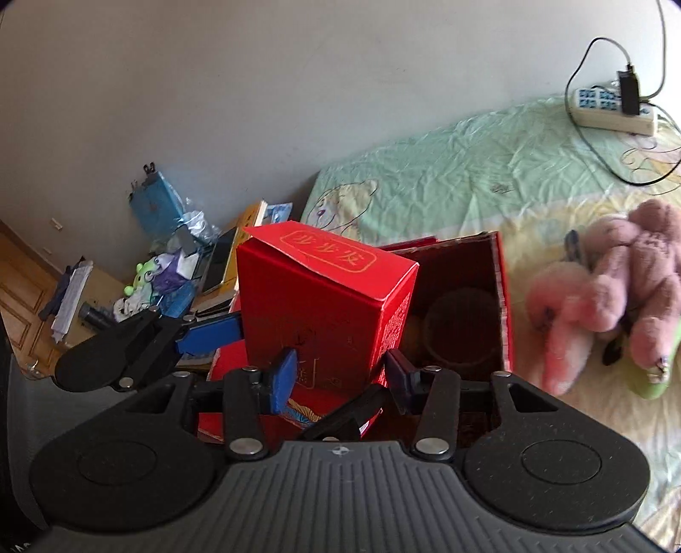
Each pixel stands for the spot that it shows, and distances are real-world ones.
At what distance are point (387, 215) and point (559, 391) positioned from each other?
14.80 inches

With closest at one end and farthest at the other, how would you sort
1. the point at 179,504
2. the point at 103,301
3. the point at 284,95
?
the point at 179,504 → the point at 284,95 → the point at 103,301

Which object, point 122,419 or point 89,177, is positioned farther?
point 89,177

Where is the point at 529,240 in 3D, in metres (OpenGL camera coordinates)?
(0.233, 0.045, -0.345)

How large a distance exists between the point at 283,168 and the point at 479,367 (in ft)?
2.192

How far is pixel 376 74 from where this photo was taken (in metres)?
0.523

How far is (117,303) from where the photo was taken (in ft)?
3.082

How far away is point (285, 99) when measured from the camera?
597 millimetres

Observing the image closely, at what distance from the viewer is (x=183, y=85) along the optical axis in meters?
0.575

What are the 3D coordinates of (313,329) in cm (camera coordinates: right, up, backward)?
(-1.2, -2.2, -13.2)

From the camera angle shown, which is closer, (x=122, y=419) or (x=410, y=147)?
(x=122, y=419)

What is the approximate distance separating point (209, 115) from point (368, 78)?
385 mm

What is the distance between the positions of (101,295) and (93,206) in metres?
0.366

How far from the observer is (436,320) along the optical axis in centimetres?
31.1

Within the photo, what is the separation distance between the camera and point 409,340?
0.313 metres

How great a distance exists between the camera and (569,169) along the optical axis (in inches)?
14.12

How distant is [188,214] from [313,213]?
0.447m

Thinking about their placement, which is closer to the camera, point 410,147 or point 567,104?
point 567,104

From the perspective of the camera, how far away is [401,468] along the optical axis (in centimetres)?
5.0

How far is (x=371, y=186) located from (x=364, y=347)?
0.503 metres

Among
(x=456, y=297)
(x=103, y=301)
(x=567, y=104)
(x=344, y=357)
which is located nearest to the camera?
(x=344, y=357)

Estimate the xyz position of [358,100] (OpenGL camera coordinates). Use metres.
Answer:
(0.034, 0.358, -0.578)

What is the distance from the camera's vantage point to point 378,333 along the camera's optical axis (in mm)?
117
